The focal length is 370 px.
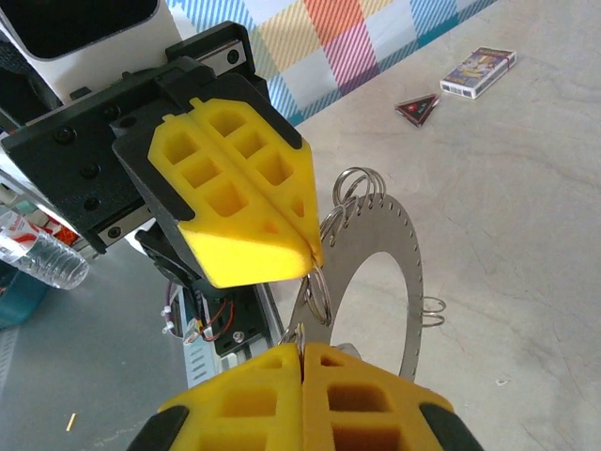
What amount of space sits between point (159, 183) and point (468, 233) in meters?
0.37

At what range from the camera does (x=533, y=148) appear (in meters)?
0.43

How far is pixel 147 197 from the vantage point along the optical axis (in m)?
0.12

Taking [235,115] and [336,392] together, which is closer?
[336,392]

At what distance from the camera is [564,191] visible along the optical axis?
1.258ft

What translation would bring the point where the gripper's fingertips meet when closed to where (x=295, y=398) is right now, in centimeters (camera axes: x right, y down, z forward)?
(-0.2, -0.4, -2.7)

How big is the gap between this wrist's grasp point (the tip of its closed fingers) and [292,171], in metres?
0.06

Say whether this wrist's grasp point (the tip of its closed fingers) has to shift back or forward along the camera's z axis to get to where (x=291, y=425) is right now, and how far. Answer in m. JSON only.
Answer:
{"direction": "back", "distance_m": 0.034}

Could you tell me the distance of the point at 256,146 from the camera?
0.12 meters

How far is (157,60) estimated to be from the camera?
14.8cm

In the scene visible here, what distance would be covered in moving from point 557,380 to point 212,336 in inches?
13.72

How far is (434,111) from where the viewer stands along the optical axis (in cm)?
54.1

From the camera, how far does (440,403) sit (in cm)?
6.3

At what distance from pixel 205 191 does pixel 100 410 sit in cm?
49.3

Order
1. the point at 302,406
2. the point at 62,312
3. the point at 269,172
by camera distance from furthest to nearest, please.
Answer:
the point at 62,312 > the point at 269,172 > the point at 302,406

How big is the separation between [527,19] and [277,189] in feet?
2.21

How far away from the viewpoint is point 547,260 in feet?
1.15

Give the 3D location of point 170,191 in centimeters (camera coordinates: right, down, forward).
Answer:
(-3.7, -1.0, 10.8)

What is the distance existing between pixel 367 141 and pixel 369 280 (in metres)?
0.24

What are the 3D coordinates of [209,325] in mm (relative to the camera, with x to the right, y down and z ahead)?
(-110, 125, 468)

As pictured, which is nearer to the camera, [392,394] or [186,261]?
[392,394]

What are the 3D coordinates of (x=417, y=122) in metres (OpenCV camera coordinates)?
(0.176, -0.152, 0.535)

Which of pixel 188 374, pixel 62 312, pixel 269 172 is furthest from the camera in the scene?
pixel 62 312

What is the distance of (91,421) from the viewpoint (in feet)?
1.53

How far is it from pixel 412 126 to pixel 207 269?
49.7 cm

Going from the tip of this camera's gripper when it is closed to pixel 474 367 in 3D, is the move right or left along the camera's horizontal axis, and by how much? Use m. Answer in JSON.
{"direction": "right", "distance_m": 0.156}

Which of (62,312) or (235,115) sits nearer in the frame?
(235,115)
